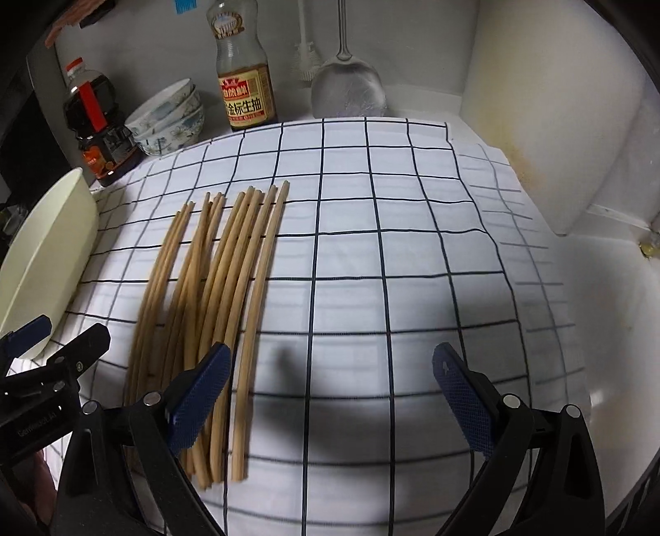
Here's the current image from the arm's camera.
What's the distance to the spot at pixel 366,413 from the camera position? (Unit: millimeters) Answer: 126 millimeters
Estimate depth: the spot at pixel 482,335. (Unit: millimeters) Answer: 141 millimeters
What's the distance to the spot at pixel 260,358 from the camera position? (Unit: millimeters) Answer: 146 millimeters
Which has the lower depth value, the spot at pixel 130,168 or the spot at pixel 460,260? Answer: the spot at pixel 460,260
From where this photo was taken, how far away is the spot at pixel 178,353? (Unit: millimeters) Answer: 145 millimeters
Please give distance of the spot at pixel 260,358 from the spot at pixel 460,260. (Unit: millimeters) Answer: 153 millimeters
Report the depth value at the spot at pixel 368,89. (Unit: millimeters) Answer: 239 millimeters
